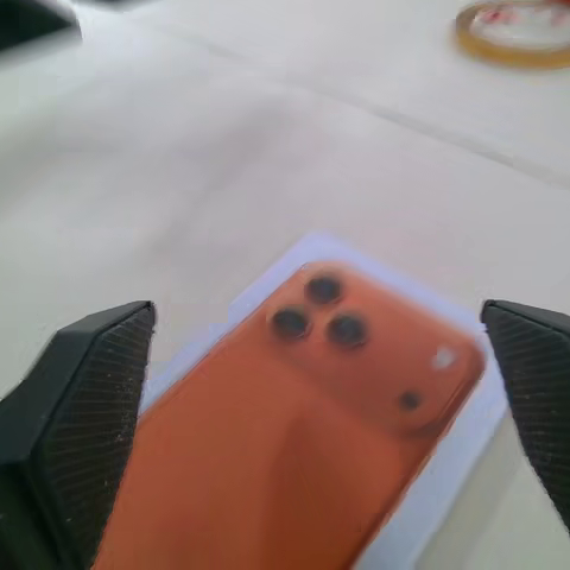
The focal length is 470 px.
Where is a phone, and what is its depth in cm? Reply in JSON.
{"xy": [278, 456], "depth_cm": 14.5}
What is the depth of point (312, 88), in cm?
33.8
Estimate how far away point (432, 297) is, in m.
0.204
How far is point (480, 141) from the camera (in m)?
0.277
